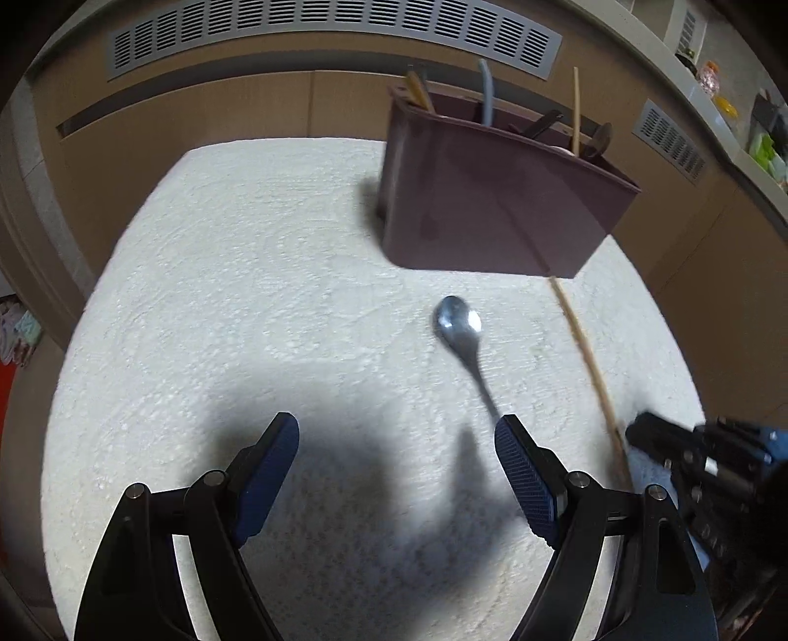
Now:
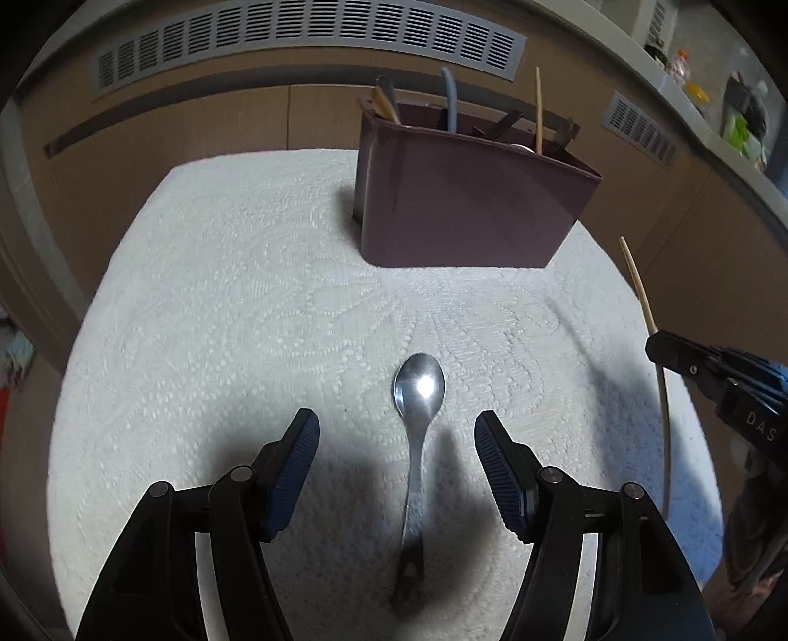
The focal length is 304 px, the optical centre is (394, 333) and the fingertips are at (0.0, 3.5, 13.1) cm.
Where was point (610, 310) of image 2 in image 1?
[637, 328]
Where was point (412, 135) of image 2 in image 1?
[448, 127]
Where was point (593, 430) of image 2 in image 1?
[612, 455]
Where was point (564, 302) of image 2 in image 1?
[592, 317]
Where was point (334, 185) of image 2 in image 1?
[357, 176]
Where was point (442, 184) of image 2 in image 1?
[476, 183]
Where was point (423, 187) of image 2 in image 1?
[456, 185]
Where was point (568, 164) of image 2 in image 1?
[607, 172]
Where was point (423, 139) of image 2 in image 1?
[459, 132]
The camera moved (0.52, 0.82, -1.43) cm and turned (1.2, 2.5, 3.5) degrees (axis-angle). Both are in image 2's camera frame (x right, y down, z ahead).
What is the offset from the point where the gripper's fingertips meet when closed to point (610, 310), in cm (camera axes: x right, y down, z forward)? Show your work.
Same point in image 1: (637, 328)
Lens distortion: too large to triangulate
Depth ~ 24.3 cm
Right of the camera ~ 21.2 cm
Down from the camera ~ -2.2 cm
Offset = (right, down, depth) - fingertips = (21.2, -2.2, 24.3) - (0.0, 3.5, 13.1) = (21.2, -5.7, 11.2) cm
Would the fingertips close on that exact spot? no
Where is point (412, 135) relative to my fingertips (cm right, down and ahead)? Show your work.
Same point in image 1: (448, 127)
Lens distortion: too large to triangulate
Depth ~ 13.3 cm
Right of the camera ~ 0.9 cm
Down from the camera ~ -10.2 cm
Offset = (right, down, depth) - fingertips = (0.9, -10.2, 13.3) - (0.0, 3.5, 13.1) = (0.9, -13.7, 0.2) cm
Would the fingertips close on that exact spot? no
